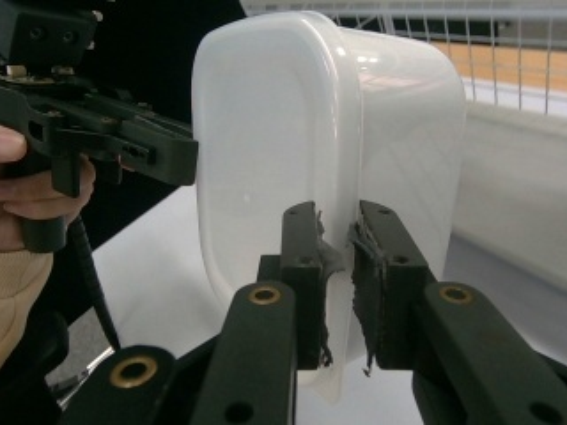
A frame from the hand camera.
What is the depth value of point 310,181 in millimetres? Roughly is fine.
126
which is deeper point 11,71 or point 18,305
point 18,305
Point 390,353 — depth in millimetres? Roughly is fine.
76
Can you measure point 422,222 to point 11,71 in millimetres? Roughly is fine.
223
